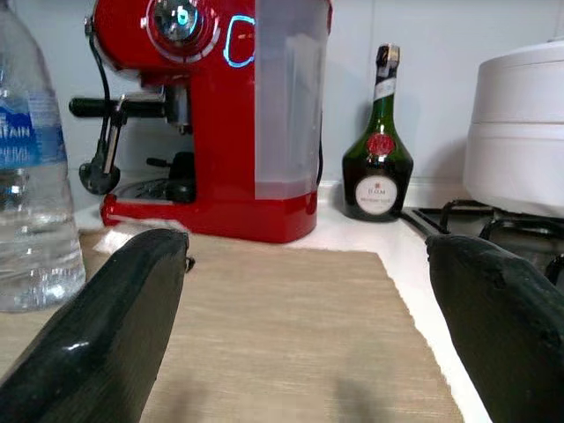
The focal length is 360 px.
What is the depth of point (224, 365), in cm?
19.0
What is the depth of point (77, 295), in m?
0.06
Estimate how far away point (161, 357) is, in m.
0.08
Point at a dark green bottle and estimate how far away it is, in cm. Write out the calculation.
Pixel: (379, 162)
Endpoints: (377, 54), (377, 220)
Size in pixels = 220 - 54 = 166 px
Real size ≈ 22.3 cm
Distance from the camera = focal length · real size / size in pixels = 360 · 22.3 / 166 = 48.4 cm
